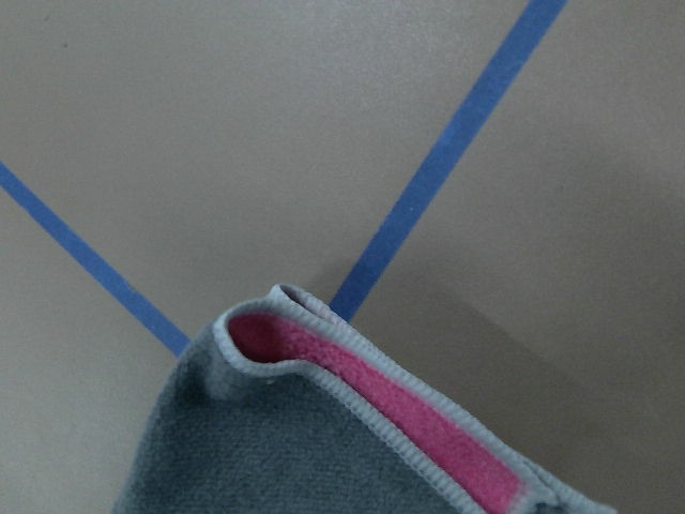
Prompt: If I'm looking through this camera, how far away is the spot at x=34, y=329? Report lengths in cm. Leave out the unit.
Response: 24.1

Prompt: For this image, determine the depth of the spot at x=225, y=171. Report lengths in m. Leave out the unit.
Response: 0.200

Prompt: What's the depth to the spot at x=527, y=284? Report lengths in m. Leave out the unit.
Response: 0.156

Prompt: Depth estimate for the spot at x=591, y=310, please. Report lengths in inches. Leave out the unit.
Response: 5.9

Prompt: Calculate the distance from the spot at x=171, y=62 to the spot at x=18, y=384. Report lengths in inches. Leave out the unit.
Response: 6.9

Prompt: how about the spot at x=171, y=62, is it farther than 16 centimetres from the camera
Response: Yes

